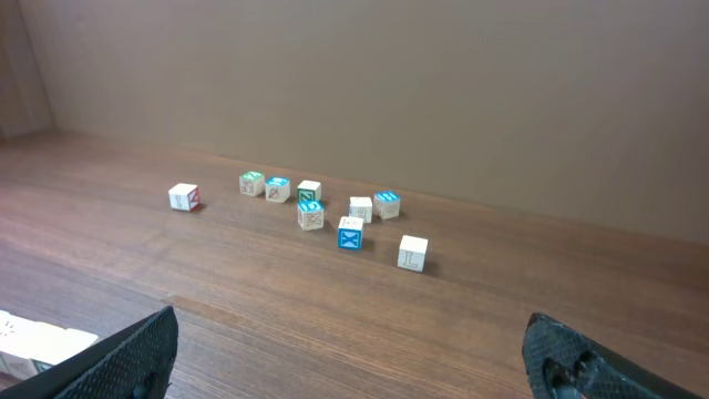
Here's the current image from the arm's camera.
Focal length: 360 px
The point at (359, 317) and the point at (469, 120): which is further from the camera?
The farther one is the point at (469, 120).
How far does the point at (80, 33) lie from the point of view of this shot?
Close to 74.9 centimeters.
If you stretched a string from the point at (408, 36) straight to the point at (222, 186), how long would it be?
Looks like 39.0 centimeters.
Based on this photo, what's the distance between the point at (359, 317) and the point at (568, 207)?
Close to 40.9 centimeters.
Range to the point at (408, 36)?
Roughly 54.3 centimeters.
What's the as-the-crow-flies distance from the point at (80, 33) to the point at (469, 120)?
It comes to 81.0 centimeters.
